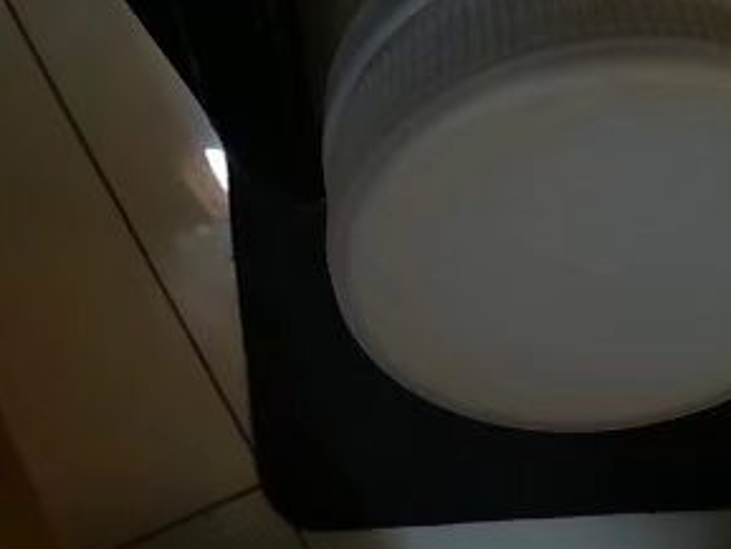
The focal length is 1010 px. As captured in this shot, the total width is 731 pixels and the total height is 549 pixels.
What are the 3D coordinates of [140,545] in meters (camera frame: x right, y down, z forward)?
(-0.157, 0.191, 0.717)

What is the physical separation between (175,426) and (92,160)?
0.188m

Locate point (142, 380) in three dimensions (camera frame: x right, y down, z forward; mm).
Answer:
(-151, 73, 702)

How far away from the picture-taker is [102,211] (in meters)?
0.690

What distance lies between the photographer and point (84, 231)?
2.271 feet

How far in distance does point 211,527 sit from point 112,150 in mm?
267

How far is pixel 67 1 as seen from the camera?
0.675 meters

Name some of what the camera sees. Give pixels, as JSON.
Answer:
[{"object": "wide white screw lid", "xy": [605, 211]}]

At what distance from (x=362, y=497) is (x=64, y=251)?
0.859 feet

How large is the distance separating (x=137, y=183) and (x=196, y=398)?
0.150 metres

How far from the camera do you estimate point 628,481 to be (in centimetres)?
67.3

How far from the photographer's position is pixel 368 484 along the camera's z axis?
0.695 metres

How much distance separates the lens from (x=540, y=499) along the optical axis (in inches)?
26.85

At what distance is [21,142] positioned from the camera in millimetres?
689

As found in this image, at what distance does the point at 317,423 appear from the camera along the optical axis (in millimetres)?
693
